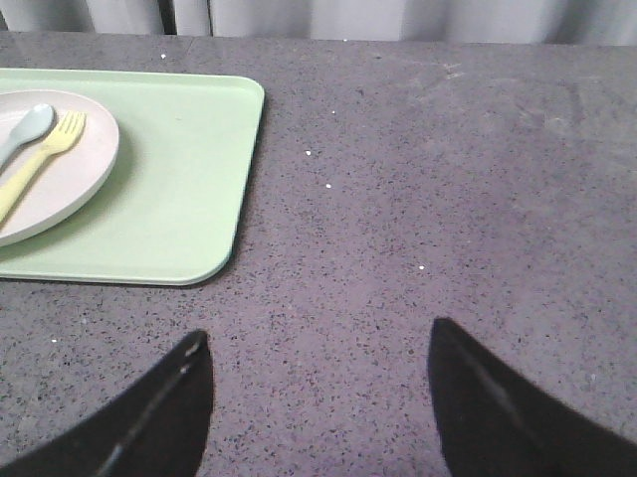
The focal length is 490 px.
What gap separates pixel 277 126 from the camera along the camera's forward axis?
48.0cm

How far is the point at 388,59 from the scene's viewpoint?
1.855ft

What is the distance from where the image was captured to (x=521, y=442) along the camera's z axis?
6.9 cm

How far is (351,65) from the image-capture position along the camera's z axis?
0.557 m

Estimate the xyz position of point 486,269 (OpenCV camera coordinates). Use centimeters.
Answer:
(12.6, 3.2, 36.4)

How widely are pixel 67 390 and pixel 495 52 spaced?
1.786 feet

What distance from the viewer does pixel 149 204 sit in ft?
1.335

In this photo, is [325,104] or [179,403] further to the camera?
[325,104]

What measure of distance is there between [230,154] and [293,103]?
100mm

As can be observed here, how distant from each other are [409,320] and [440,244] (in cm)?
7.5

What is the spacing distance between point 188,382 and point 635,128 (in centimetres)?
52.4

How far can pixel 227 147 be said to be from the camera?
1.492 feet

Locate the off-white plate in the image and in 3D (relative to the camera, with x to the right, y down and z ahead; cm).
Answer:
[55,190], at (-21.9, -3.1, 41.7)

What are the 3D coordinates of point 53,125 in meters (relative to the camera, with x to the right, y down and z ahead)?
(-0.247, -0.096, 0.467)

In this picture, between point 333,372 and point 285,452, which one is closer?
point 285,452

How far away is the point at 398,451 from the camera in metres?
0.279

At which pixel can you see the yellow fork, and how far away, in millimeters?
[45, 153], 441 millimeters

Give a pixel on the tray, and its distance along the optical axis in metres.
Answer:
(190, 180), 0.426 metres

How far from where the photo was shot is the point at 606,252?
37.6 cm

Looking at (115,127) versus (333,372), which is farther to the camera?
(115,127)
